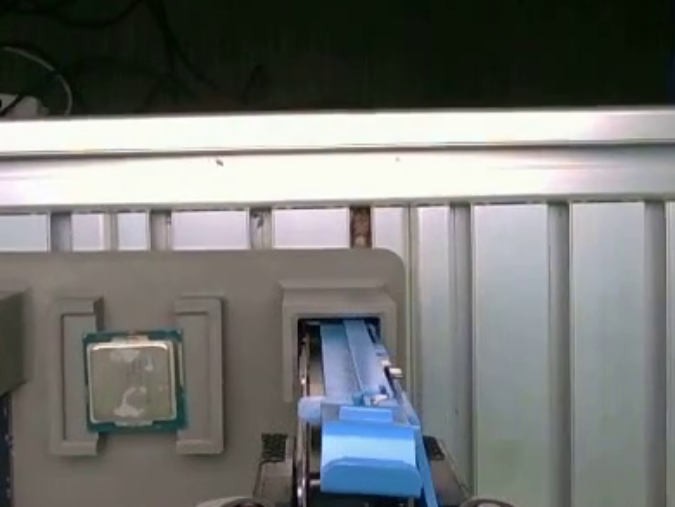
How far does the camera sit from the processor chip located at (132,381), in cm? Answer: 25.7 centimeters
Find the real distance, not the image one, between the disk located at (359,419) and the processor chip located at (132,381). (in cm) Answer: 14.6 centimeters
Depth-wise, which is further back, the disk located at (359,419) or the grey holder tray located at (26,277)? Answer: the grey holder tray
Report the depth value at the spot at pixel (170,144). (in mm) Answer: 269 millimeters
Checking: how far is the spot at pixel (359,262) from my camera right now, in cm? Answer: 26.9 centimeters
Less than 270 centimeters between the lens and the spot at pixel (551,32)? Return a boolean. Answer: true
